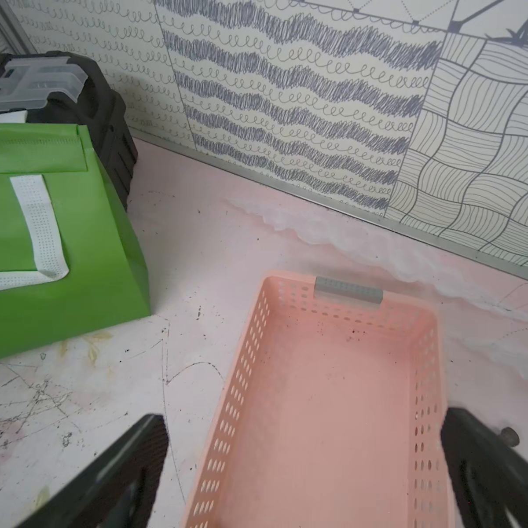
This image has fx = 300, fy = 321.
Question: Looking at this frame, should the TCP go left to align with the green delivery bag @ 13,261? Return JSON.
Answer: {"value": true}

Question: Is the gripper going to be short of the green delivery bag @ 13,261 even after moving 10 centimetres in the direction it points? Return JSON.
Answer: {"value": true}

